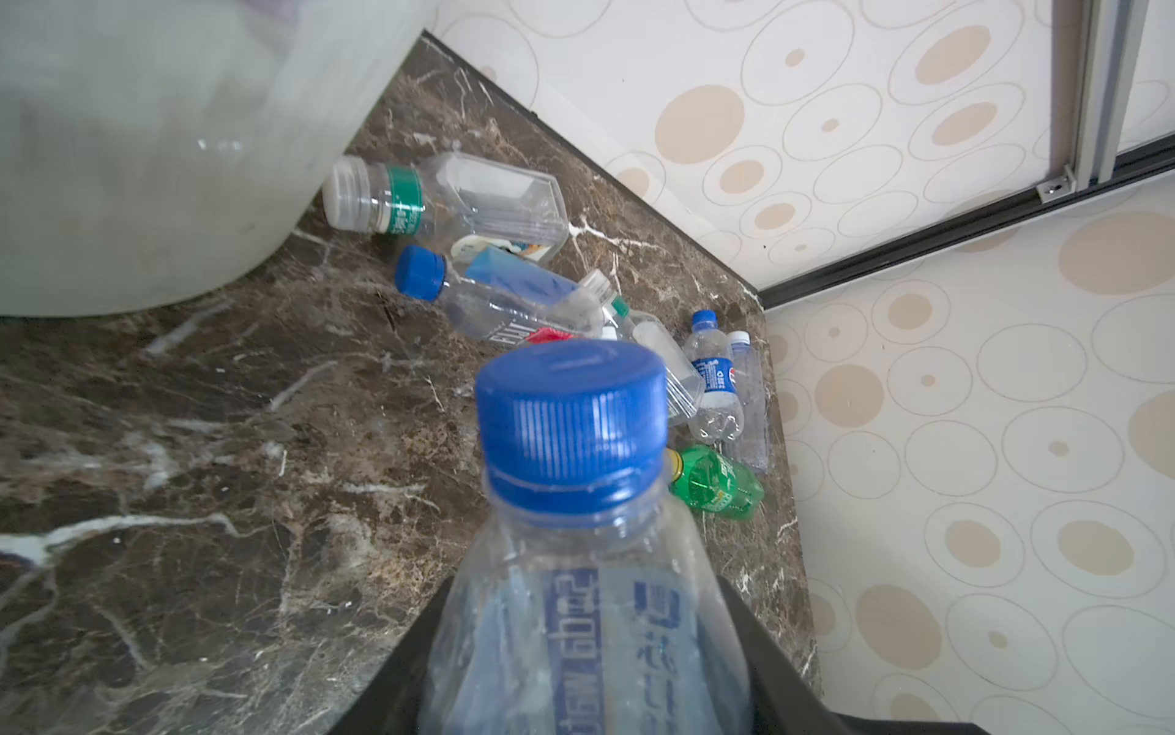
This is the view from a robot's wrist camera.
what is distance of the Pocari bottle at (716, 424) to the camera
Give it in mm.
471 mm.
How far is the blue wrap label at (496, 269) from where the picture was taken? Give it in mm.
290 mm.
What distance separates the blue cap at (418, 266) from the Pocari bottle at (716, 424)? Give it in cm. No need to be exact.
35 cm.
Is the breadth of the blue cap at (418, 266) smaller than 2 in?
Yes.
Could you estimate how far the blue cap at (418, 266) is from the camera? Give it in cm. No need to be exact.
26 cm.
